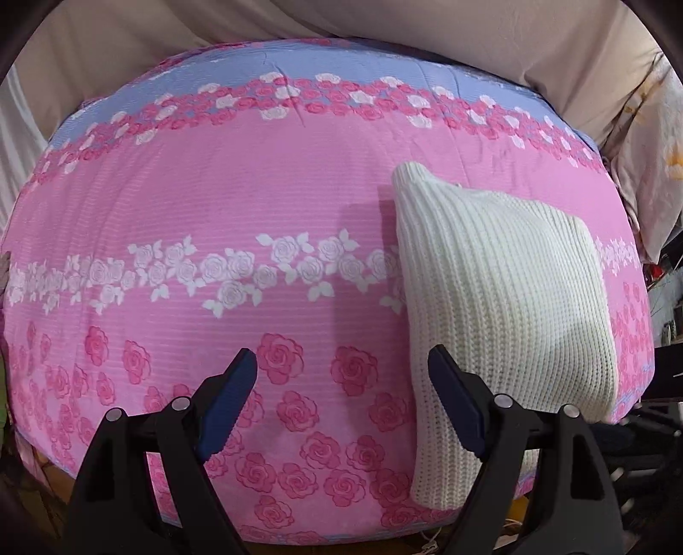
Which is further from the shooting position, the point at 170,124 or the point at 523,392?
the point at 170,124

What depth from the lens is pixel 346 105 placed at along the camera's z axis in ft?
0.976

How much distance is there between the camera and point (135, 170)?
23.5 cm

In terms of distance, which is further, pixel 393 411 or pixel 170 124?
pixel 170 124

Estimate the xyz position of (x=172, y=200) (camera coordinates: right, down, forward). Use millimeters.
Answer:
(-177, -83, 226)

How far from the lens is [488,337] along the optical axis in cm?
14.3

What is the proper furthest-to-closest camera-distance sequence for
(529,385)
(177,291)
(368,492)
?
(177,291), (368,492), (529,385)

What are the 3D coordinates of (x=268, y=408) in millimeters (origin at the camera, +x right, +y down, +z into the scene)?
(-56, 99, 179)

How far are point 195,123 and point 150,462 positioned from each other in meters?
0.394

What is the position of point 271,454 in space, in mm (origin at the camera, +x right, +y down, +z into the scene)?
(-54, 136, 166)

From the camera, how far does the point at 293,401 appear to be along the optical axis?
18.3 cm

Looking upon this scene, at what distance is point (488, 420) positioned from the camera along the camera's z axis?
0.065 metres

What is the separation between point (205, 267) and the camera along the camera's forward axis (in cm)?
20.8

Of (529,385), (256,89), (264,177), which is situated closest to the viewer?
(529,385)

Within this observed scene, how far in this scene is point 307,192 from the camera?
0.242 metres

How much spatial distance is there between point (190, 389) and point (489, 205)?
11.21 inches

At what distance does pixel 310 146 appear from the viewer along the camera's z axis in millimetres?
264

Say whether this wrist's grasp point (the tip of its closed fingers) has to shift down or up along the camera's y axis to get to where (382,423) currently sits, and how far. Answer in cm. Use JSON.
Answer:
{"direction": "down", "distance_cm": 7.8}

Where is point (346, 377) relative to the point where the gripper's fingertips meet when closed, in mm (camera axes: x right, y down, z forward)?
(5, 41, 63)

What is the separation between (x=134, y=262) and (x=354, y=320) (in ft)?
0.727

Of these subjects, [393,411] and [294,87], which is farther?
[294,87]

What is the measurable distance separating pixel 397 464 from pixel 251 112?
0.418 meters

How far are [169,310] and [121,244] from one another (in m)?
0.105

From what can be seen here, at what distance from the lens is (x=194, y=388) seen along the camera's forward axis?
0.175m

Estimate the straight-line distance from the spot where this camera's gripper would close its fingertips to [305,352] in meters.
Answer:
0.074

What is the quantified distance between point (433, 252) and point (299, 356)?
12.5cm

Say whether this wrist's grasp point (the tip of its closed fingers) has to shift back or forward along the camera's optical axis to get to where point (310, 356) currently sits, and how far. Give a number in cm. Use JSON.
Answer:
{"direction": "forward", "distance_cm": 6.5}
